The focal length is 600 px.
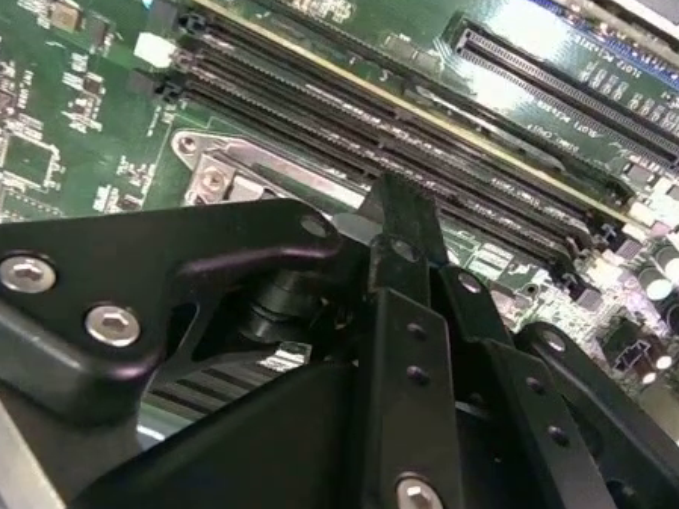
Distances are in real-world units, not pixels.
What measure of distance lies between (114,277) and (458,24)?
5.05 inches

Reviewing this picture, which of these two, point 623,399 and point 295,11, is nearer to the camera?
point 623,399

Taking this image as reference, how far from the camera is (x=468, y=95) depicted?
0.583ft

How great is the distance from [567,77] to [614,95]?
0.75 inches

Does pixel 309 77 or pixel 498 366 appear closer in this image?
pixel 498 366

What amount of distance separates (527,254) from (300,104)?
3.53 inches

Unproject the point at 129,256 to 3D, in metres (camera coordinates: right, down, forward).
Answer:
(-0.029, 0.000, 0.085)

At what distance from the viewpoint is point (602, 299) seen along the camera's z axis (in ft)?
0.692

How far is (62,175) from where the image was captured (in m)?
0.200

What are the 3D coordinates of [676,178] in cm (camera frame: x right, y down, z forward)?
(10.8, -2.4, 18.7)

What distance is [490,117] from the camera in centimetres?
18.0

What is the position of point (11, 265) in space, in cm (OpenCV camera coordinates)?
(-4.0, 0.1, 7.4)

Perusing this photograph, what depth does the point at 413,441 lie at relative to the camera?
0.073 meters

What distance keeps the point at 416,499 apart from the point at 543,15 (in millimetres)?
145

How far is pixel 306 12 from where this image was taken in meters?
0.169

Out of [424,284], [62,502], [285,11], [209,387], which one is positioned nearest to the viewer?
[62,502]

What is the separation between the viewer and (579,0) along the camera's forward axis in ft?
0.322

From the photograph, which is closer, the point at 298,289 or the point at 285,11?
the point at 298,289

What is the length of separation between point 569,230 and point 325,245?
114mm

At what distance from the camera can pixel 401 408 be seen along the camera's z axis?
0.254 feet

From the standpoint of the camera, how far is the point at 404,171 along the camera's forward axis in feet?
0.625

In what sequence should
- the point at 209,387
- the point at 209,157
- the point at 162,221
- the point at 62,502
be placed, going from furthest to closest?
the point at 209,387
the point at 209,157
the point at 162,221
the point at 62,502
